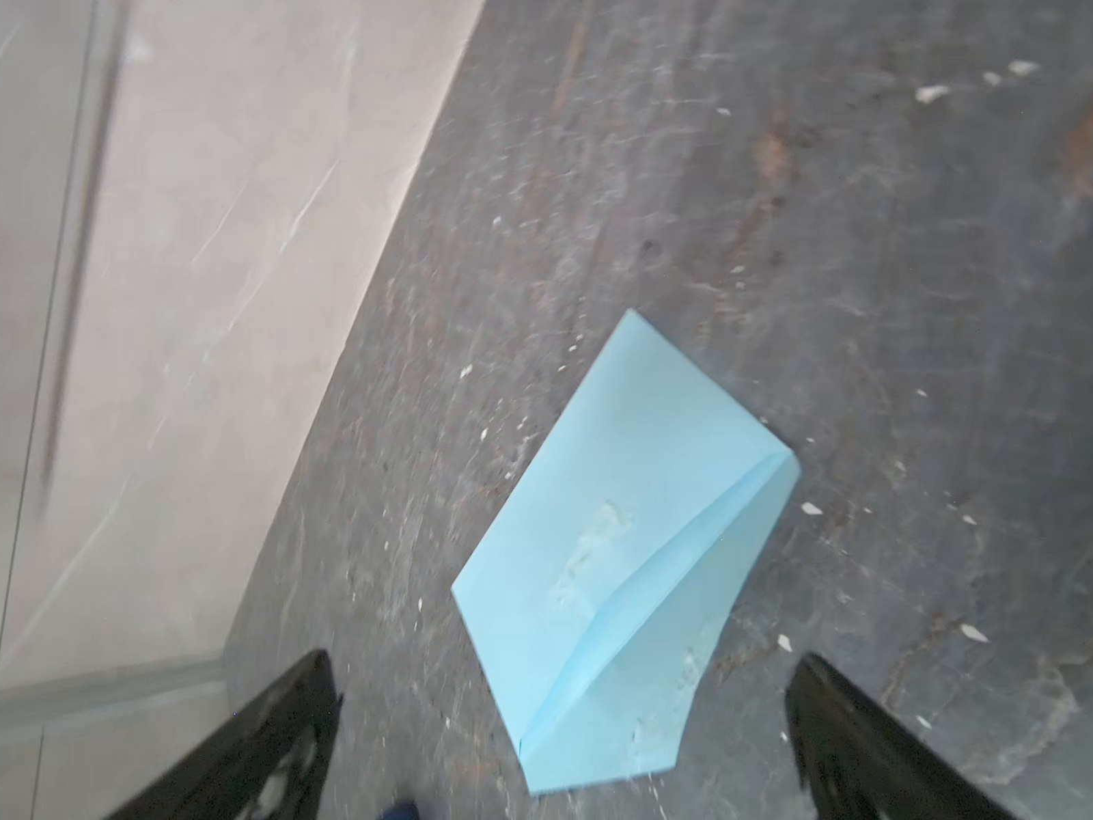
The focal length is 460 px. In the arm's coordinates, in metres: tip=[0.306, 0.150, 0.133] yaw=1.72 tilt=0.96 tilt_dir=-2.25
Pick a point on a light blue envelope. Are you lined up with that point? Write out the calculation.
Light blue envelope: at (595, 590)
Where the gripper would land if lowered straight down: (777, 585)
Error right in the image: about -0.091 m
Error up in the image: about -0.012 m
Image right, in the arm's axes = (cos(yaw), sin(yaw)) = (cos(1.72), sin(1.72)) = (-0.149, 0.989)
Image up, in the arm's axes = (-sin(yaw), cos(yaw)) = (-0.989, -0.149)
Move = error right * image right + error up * image up = -0.091 * (-0.149, 0.989) + (-0.012) * (-0.989, -0.149) = (0.025, -0.088) m
Goal = tip + move = (0.306, 0.150) + (0.025, -0.088) = (0.331, 0.062) m
Distance to move = sqrt(0.025^2 + (-0.088)^2) = 0.091 m
Lined up (within 0.02 m)? 0.091 >= 0.02, so no
